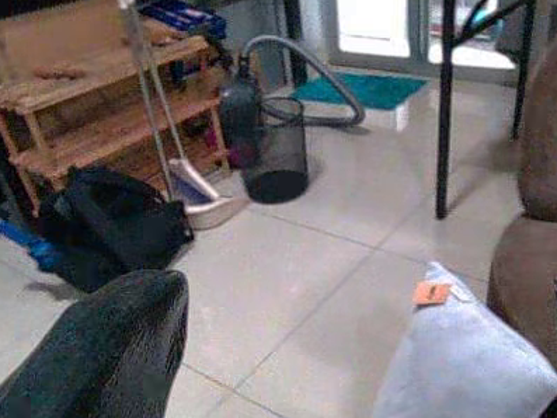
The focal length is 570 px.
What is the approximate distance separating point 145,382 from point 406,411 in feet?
2.201

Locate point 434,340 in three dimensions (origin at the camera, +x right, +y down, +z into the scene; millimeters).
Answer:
(191, 161, 676)

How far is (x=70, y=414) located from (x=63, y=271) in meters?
1.353

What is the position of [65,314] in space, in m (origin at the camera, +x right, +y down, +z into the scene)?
(-0.030, 0.015, 0.082)

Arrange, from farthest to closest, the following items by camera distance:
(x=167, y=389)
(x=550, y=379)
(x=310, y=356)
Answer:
(x=310, y=356), (x=550, y=379), (x=167, y=389)

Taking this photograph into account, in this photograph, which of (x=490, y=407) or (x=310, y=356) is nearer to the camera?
(x=490, y=407)

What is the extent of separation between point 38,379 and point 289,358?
1.107 m

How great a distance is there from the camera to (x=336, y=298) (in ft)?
4.183

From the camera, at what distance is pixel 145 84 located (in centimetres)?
141.7

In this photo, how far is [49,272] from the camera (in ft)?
4.383

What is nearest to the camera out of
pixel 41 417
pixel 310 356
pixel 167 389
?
pixel 41 417

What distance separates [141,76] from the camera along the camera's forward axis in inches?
55.57

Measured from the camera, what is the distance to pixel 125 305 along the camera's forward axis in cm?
8.2

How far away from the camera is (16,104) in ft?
4.450

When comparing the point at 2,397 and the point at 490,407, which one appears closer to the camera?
the point at 2,397

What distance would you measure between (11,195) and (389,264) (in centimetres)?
100.2

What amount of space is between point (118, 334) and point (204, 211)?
1488 mm

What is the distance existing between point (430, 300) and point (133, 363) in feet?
2.241

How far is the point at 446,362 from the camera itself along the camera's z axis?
647mm

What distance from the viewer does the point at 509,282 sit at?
73.4cm

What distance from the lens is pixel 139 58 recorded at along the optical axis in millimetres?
1414

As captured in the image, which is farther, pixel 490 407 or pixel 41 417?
pixel 490 407

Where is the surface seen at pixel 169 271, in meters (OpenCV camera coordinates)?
(-0.019, 0.011, 0.103)
